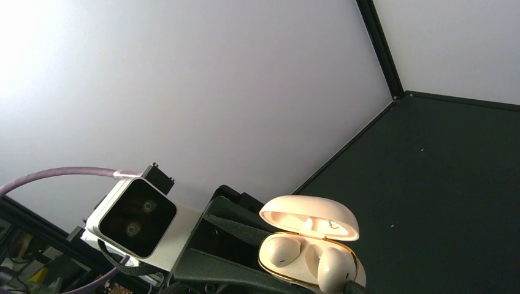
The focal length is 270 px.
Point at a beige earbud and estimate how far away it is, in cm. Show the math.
Location: (284, 246)
Edge pixels: (268, 252), (300, 252)
Apparent size = 300 - 268 = 32 px
Physical size ~ 1.6 cm
Distance = focal length * physical size / apparent size = 270 * 1.6 / 32 = 13.5 cm
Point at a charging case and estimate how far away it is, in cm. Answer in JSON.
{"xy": [318, 220], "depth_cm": 13.6}
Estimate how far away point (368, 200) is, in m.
0.644
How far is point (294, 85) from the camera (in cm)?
75.4
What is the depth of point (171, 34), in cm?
60.0
